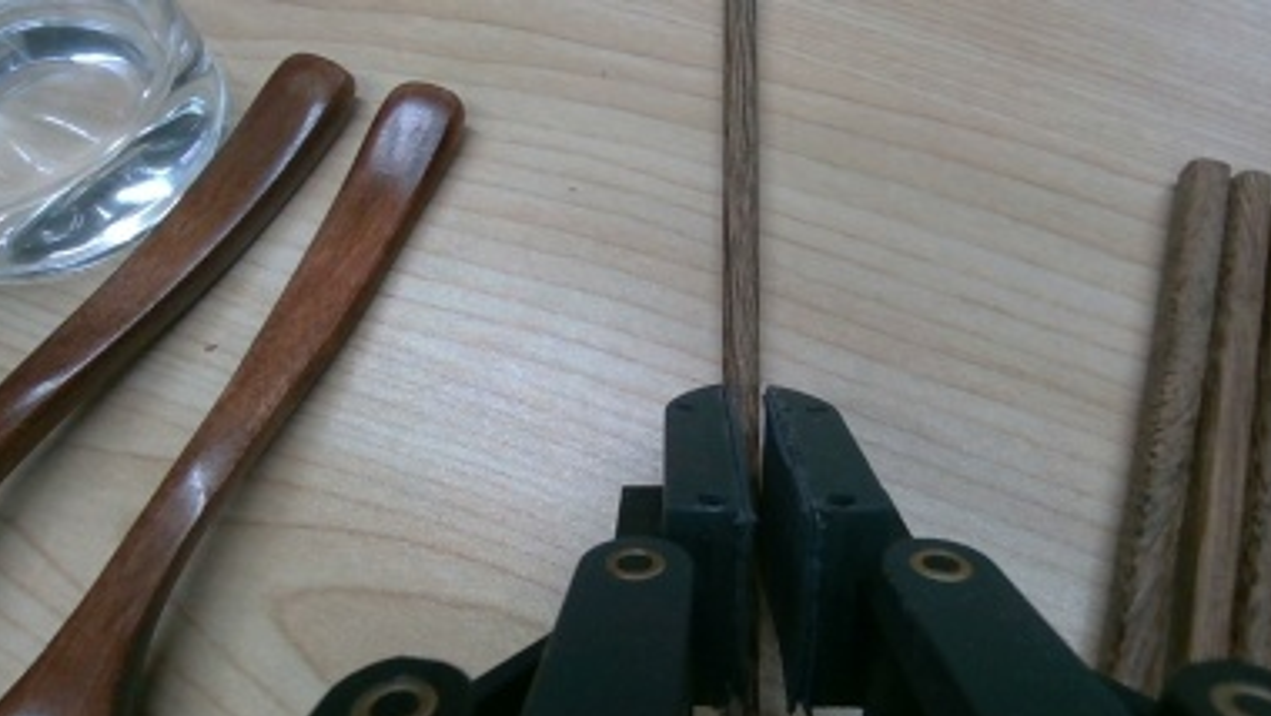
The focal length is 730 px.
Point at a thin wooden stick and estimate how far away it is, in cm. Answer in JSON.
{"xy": [1199, 202], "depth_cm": 12.6}
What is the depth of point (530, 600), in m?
0.109
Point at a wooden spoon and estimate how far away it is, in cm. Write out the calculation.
Location: (299, 112)
Edges: (128, 258), (186, 309)
Size in pixels = √((186 − 128)² + (309 − 258)²) = 77 px
Real size ≈ 1.3 cm
Depth = focal length × real size ÷ size in pixels = 730 × 1.3 ÷ 77 = 12.3 cm
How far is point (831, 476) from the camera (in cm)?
7.9
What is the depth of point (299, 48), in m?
0.151
